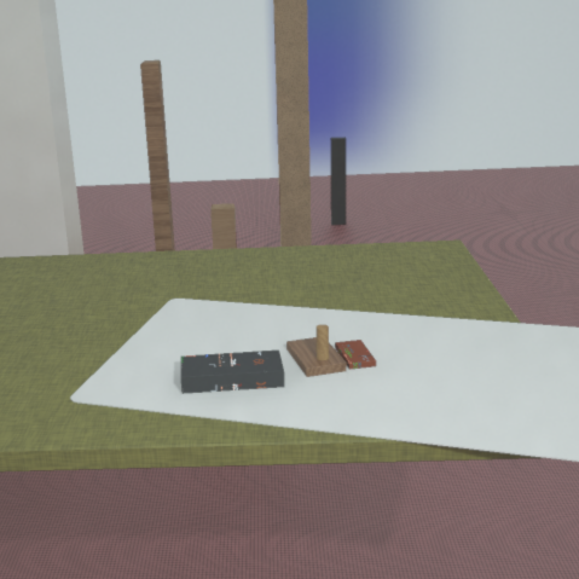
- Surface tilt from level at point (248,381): 90°
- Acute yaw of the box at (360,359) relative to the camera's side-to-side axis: 78°
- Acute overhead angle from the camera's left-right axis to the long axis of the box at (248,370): 6°
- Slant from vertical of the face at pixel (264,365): 89°
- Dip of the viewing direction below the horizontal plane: 21°
